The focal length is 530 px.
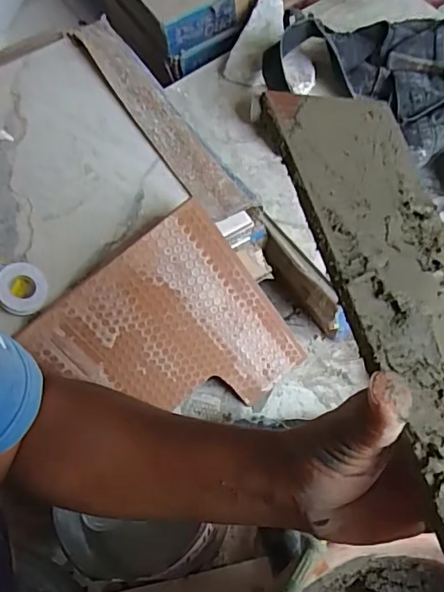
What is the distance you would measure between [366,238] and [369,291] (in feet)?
0.085

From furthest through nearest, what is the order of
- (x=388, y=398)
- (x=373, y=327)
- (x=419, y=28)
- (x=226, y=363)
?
(x=419, y=28)
(x=226, y=363)
(x=373, y=327)
(x=388, y=398)

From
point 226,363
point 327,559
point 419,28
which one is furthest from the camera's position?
point 419,28

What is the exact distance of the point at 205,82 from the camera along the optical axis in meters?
0.774

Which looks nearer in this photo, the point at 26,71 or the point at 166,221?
the point at 166,221

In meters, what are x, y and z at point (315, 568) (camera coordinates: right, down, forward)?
(0.070, 0.206, 0.382)

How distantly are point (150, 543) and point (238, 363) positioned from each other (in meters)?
0.223

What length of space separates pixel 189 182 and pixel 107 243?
0.121 m

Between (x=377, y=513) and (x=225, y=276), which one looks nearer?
(x=377, y=513)

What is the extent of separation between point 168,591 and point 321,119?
1.633 feet

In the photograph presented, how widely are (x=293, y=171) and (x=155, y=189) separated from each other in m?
0.405

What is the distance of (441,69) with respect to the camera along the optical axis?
27.35 inches

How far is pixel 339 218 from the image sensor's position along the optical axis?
0.829ft

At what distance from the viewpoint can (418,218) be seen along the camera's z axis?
0.280m

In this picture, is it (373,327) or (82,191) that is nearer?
(373,327)

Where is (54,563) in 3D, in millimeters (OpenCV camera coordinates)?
(-190, 305, 581)

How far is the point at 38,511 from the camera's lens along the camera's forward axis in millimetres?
633

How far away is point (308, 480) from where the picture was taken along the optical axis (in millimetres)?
255

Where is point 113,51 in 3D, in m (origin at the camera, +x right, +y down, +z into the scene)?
(-0.147, -0.327, 0.766)

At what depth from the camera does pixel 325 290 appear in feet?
1.992

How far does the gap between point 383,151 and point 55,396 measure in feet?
0.894

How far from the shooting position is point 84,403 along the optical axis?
14.91 inches

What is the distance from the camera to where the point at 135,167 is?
2.162 feet
